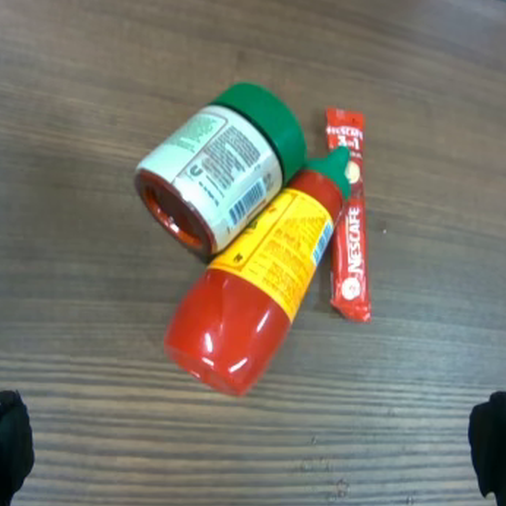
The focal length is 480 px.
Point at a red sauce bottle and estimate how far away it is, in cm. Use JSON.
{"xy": [236, 313], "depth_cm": 24.5}
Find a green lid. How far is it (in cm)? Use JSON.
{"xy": [246, 97], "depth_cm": 26.5}
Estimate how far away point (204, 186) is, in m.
0.241
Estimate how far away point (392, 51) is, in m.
0.387
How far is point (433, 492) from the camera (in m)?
0.336
